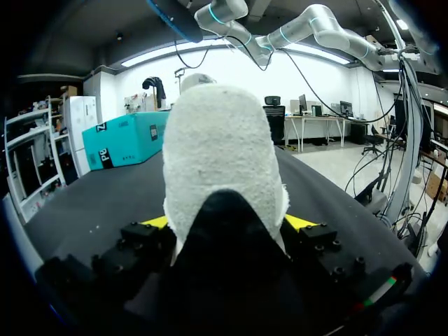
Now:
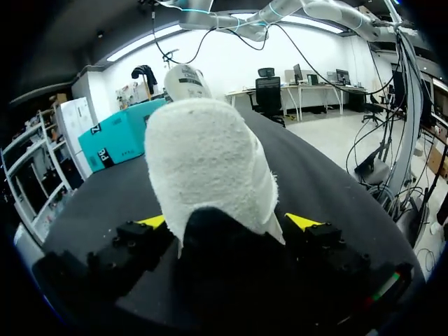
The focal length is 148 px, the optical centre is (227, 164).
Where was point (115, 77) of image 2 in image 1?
[127, 83]
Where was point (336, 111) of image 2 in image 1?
[337, 143]
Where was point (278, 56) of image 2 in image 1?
[284, 85]
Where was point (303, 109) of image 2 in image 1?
[305, 140]
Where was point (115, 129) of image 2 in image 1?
[121, 131]
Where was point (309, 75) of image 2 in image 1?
[313, 106]
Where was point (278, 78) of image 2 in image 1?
[283, 107]
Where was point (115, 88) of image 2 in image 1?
[124, 95]
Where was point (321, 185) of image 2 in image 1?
[322, 203]
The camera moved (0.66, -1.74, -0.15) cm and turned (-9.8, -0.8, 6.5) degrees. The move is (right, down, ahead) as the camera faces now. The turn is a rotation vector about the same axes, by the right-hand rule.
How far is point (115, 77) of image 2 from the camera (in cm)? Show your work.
Same point in image 1: (127, 83)
Lens distortion: too large to triangulate
Estimated depth ≈ 237.7 cm
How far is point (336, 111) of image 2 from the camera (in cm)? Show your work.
Same point in image 1: (337, 143)
Lens distortion: too large to triangulate
Estimated depth ≈ 287.3 cm
